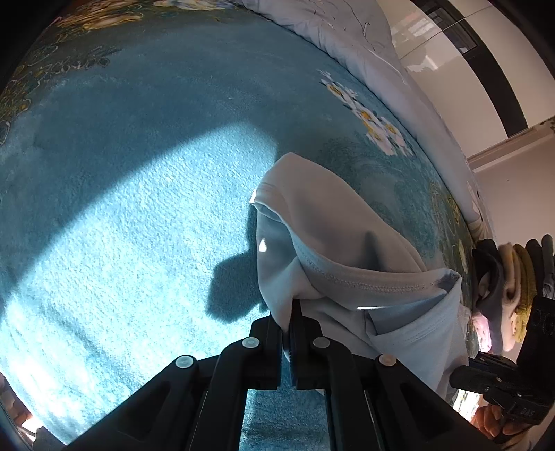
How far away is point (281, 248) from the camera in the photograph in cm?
11.8

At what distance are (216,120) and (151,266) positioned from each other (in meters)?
0.118

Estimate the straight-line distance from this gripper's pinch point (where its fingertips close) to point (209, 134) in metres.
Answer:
0.126

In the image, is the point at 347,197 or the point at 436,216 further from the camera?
the point at 436,216

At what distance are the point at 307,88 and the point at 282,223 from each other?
0.721 ft

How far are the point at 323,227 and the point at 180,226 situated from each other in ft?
0.264

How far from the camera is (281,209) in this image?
11.0cm

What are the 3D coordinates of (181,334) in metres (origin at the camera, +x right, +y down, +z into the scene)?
(-0.052, 0.047, 0.096)

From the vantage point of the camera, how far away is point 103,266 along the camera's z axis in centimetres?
8.3

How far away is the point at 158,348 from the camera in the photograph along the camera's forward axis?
0.087 metres

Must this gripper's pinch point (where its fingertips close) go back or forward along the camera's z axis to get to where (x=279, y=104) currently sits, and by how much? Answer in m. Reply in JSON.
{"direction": "forward", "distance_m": 0.052}

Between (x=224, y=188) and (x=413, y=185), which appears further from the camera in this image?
(x=413, y=185)

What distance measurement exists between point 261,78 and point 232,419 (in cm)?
27.0

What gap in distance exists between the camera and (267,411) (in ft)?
0.339

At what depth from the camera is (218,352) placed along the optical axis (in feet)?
0.335

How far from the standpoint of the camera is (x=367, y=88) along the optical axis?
0.345 metres

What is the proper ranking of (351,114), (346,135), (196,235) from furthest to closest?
1. (351,114)
2. (346,135)
3. (196,235)

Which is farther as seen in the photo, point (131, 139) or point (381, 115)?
point (381, 115)

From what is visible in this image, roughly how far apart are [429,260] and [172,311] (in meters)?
0.304

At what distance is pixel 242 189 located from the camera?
137 millimetres

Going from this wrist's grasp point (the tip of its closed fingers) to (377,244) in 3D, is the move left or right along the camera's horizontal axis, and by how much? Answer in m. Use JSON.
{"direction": "right", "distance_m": 0.056}

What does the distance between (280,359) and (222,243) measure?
7.4cm

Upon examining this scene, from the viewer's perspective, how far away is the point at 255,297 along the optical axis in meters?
0.122

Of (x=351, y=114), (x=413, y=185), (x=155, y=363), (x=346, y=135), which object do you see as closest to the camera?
(x=155, y=363)

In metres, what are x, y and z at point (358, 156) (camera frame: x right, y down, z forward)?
(0.091, -0.102, 0.223)

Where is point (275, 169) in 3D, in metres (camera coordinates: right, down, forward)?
(-0.003, -0.045, 0.123)

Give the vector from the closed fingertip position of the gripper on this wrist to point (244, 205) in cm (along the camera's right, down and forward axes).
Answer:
(-2.3, -5.9, 0.4)
